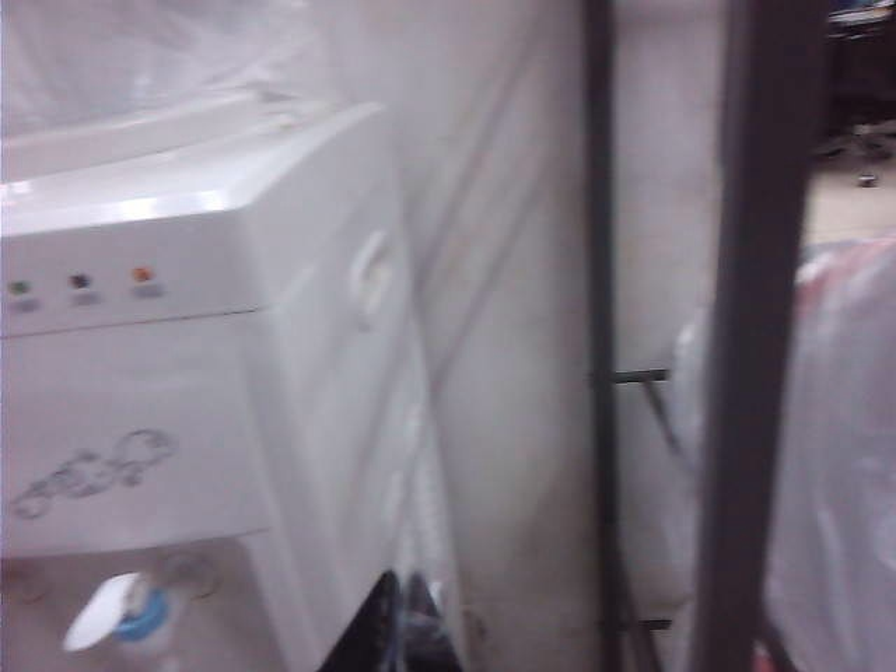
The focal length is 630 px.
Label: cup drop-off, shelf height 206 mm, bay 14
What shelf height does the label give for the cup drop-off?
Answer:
The label gives a shelf height of 206 mm.
Vertically, in the tool's frame, how far is it from the tool tip's line to the blue tap at pixel (118, 616)? (in centimeters) Use signs: + is up.
Answer:
-15.2
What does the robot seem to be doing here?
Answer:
It seems to be approaching a white water dispenser, though the exact task isn't clear.
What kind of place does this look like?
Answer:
It looks like an indoor spot beside a pale, scuffed wall, with dark metal posts nearby.
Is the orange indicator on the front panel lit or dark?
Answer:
It appears to be lit.
Operator question: is the blue tap at pixel (118, 616) to the gripper's left in this view? Write 1 for yes and 0 for no.
Answer:
1
